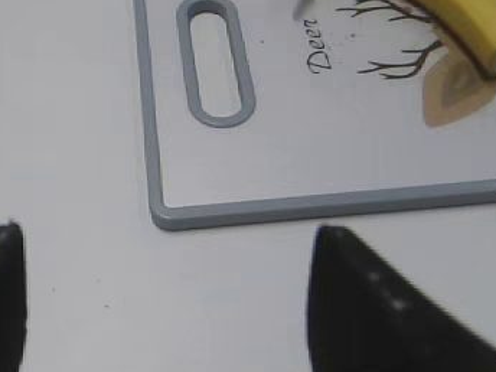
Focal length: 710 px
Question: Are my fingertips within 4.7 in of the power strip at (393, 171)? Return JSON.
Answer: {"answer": null}

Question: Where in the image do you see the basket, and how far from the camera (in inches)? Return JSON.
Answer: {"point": null, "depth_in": null}

